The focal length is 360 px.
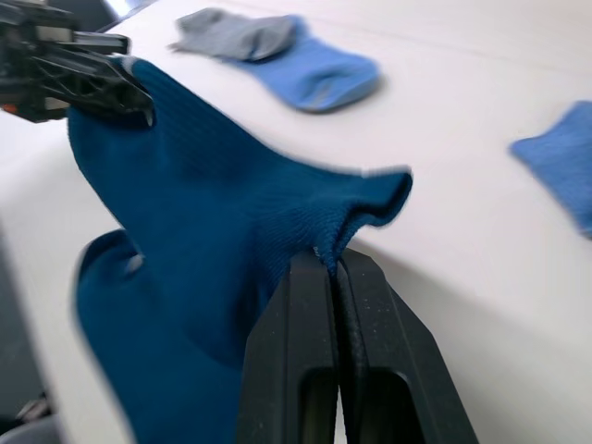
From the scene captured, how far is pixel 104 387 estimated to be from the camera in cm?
19.8

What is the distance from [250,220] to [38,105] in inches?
6.80

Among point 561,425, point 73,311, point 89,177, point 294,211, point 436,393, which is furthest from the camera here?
point 73,311

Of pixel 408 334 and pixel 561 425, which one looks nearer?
pixel 408 334

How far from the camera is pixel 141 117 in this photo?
0.643ft

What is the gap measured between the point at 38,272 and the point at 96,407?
0.434 ft

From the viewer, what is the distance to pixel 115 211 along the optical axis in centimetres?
18.0

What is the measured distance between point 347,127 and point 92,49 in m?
0.180

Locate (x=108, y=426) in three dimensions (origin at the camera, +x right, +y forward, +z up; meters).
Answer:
(-0.096, 0.183, -0.106)

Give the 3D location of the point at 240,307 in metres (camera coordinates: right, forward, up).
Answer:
(-0.016, 0.110, -0.026)

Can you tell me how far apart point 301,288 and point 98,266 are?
0.731 feet

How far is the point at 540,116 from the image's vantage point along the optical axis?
0.234 m

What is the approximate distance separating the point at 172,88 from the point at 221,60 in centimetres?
26.5

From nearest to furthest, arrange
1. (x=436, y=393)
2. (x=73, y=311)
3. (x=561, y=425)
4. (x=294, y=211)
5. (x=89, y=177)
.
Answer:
(x=436, y=393)
(x=294, y=211)
(x=561, y=425)
(x=89, y=177)
(x=73, y=311)

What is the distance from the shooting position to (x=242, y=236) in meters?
0.121

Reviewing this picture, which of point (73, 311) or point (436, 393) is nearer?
point (436, 393)

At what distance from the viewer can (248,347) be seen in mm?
60

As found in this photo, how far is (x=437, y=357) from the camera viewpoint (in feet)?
0.197

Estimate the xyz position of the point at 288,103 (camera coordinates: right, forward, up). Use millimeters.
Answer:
(-6, 316, 103)

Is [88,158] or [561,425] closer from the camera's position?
[561,425]

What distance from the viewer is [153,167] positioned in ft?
0.587

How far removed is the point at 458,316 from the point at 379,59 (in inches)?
9.56

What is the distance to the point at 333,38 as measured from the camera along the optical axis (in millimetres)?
366
